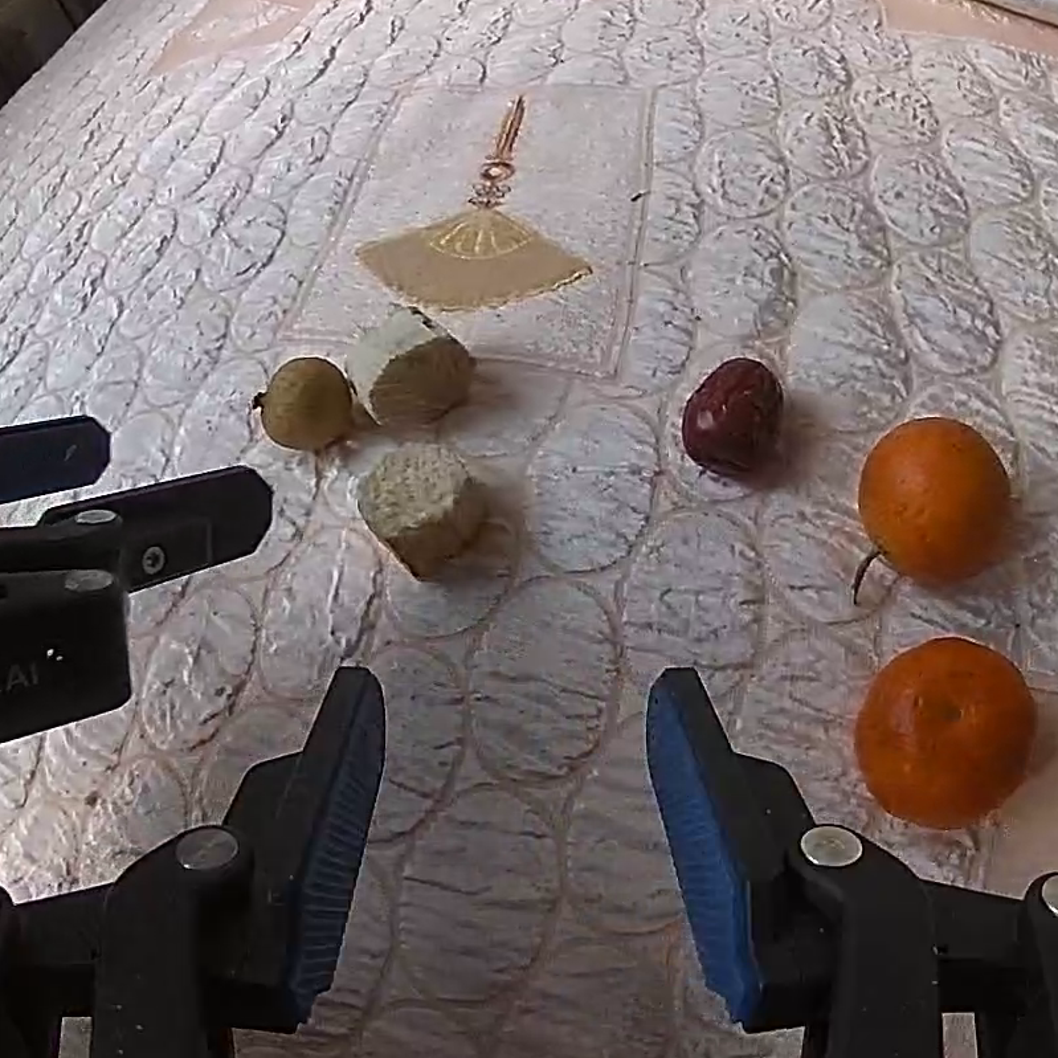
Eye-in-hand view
**Shifting my gaze from the pale cut chunk seen at x=417, y=364 to the dark red date seen at x=735, y=415 in this shot, do my eyes move left or right?**
Right.

**In a copy of this image mirrored left-to-right, is the pale cut chunk seen at x=417, y=364 to the left or right of the dark red date seen at x=735, y=415?**
Right.

